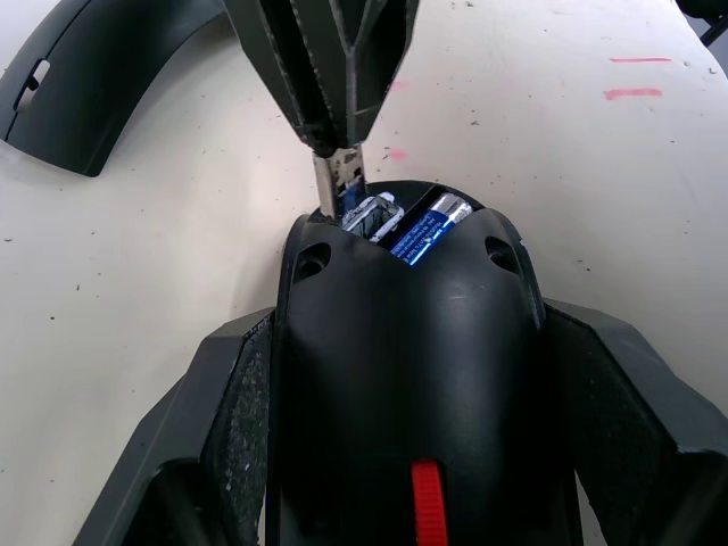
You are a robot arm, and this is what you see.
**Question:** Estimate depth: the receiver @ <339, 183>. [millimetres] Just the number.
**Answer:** 92

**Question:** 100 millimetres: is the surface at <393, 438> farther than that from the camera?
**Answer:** no

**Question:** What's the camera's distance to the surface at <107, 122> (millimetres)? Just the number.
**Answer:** 140

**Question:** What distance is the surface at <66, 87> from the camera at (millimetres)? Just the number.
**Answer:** 139

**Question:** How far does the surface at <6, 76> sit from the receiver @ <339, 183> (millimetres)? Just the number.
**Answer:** 135

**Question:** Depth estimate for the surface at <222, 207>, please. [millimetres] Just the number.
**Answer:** 134

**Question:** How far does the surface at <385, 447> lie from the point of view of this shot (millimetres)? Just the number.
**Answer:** 73

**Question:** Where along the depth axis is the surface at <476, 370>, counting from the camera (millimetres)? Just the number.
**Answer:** 78

